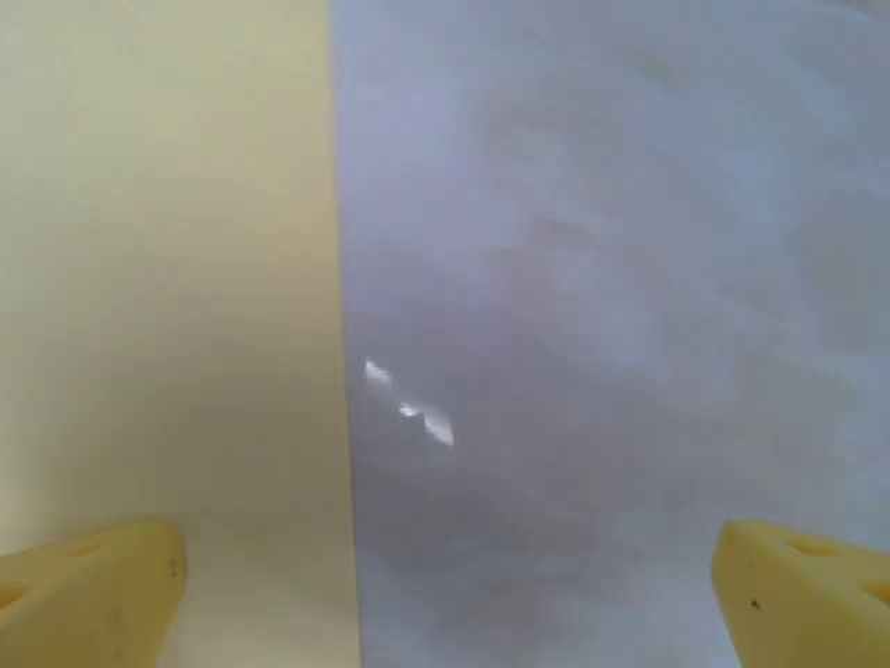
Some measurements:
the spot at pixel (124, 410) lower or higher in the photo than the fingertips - higher
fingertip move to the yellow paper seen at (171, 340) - left by 45 millimetres, up by 34 millimetres, forward by 11 millimetres
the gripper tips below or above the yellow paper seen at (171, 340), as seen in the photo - below
